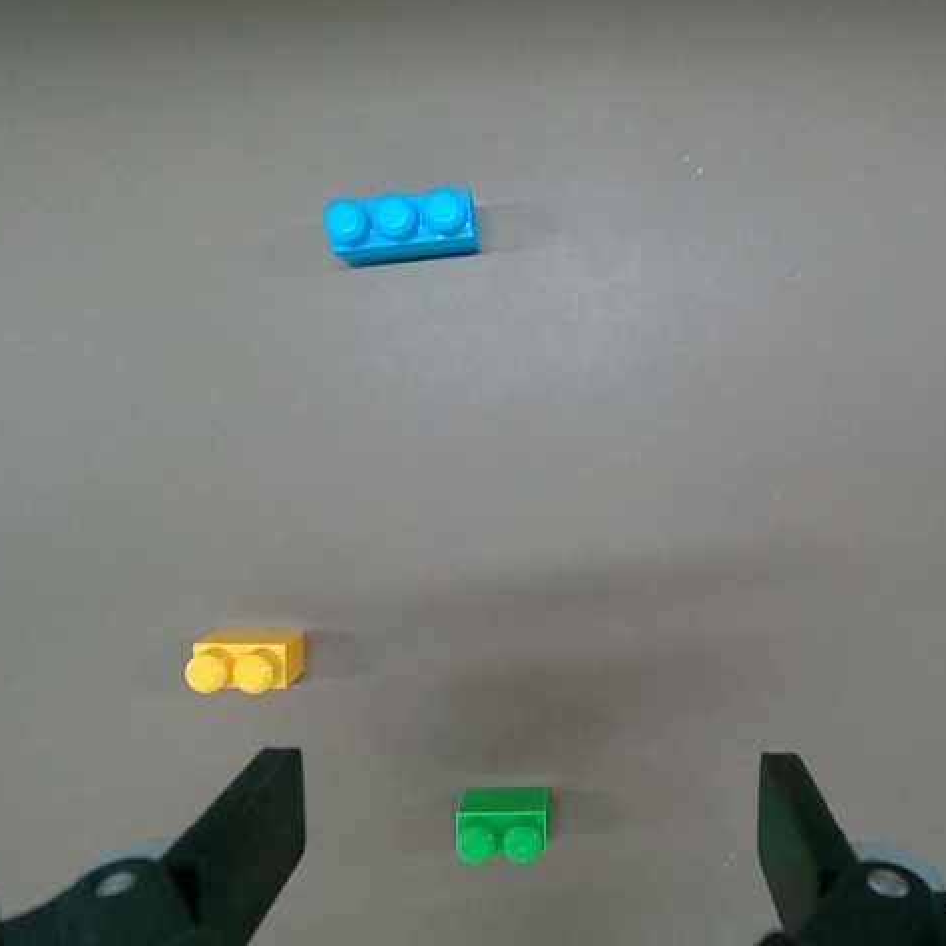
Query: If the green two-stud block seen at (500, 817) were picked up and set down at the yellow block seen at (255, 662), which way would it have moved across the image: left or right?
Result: left
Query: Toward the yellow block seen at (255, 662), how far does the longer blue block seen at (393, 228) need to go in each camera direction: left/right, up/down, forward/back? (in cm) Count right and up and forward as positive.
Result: -9.6, -28.1, +1.9
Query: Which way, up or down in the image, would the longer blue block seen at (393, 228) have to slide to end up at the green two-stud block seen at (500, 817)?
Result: down
